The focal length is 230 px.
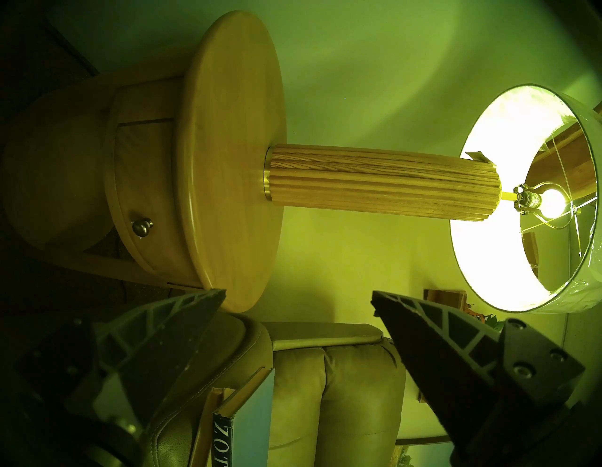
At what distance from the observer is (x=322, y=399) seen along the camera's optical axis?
653mm

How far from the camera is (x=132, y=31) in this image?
0.425 metres

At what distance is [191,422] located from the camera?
0.229 m

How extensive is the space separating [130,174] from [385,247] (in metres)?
1.202

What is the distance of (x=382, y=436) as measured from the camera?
61.9 centimetres

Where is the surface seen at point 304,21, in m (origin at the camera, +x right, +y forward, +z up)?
(0.011, 0.433, 0.461)

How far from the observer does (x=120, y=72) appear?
215 millimetres

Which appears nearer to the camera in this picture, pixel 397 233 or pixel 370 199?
pixel 370 199

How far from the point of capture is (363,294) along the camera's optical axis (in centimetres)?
118.8

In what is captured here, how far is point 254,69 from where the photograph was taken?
30.2 centimetres

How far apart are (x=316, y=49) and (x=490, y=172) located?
477 mm

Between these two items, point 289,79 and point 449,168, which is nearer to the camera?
point 449,168

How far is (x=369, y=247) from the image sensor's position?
122.8cm

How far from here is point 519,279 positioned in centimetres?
49.7

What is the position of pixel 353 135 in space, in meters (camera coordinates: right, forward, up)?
(0.213, 0.875, 0.377)

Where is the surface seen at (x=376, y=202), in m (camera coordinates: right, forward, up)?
(0.137, 0.398, 0.053)

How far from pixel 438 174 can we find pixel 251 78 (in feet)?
1.082

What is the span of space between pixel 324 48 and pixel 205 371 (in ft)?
2.366

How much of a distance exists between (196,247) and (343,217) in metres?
1.116

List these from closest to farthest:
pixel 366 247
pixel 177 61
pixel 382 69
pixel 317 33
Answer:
pixel 177 61 < pixel 317 33 < pixel 382 69 < pixel 366 247

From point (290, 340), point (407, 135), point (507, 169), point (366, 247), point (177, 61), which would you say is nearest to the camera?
point (177, 61)

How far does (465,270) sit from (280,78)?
0.636 meters

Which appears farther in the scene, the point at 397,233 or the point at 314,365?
the point at 397,233
